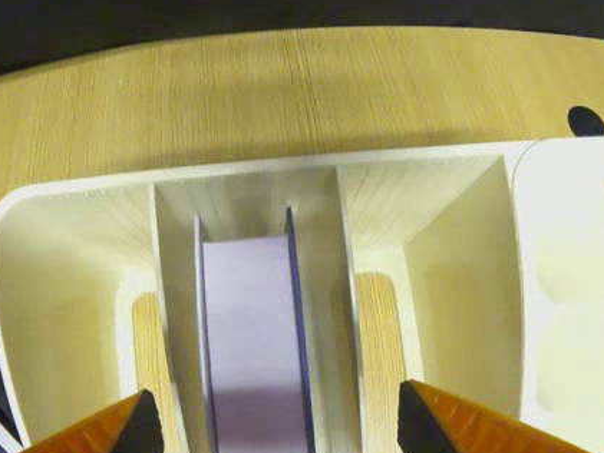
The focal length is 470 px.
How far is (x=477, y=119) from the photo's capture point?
0.42 metres

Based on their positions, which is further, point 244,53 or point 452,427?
point 244,53

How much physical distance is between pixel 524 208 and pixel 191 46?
37.5 centimetres

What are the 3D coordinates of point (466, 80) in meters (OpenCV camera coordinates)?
(0.175, -0.169, 0.436)

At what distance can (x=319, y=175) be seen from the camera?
20.3 cm

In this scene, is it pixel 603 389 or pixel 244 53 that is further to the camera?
pixel 244 53

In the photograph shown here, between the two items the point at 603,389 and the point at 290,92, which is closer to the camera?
the point at 603,389

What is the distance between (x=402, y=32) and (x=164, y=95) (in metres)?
0.26

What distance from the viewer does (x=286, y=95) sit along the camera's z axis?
1.390 ft

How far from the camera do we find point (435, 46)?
1.459ft

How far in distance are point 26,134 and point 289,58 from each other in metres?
0.30

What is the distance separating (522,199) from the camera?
0.676 feet

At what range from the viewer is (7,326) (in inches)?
7.87

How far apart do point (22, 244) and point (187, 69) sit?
0.29m

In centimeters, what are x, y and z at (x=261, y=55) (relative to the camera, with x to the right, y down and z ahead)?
(-3.8, -19.5, 43.2)

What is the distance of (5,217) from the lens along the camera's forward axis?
0.18m

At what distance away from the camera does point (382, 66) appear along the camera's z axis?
1.428 ft

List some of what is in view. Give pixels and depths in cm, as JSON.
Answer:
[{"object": "upright book", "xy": [263, 400], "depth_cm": 13.1}]
